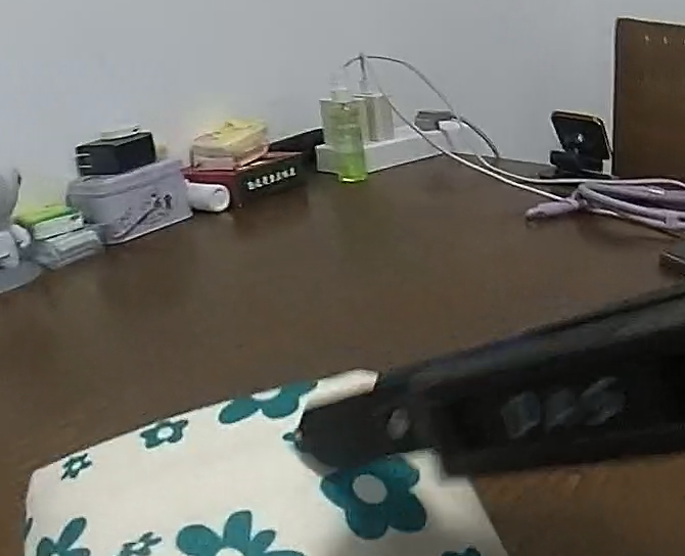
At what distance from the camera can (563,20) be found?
4.825 ft

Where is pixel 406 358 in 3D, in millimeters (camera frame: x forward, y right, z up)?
(426, 36, -44)

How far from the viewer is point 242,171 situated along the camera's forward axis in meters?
0.793

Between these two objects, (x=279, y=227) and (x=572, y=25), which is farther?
(x=572, y=25)

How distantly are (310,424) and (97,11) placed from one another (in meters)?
0.691

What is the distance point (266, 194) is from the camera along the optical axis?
2.657 ft

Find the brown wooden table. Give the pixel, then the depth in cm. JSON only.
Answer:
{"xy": [196, 282], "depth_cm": 57.7}

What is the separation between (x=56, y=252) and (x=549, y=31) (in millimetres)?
1130

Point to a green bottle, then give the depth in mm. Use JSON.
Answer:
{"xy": [345, 129], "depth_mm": 839}

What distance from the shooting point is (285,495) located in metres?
0.186

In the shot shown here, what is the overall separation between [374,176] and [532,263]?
33.1 centimetres

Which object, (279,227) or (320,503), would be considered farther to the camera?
(279,227)

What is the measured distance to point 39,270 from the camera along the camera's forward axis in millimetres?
658

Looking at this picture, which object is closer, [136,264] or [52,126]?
[136,264]

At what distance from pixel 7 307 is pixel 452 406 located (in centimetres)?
52.4

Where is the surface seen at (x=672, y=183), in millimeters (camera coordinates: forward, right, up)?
(758, 350, 119)

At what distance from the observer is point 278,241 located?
2.143 feet

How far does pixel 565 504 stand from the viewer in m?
0.293

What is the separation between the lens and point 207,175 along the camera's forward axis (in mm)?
790
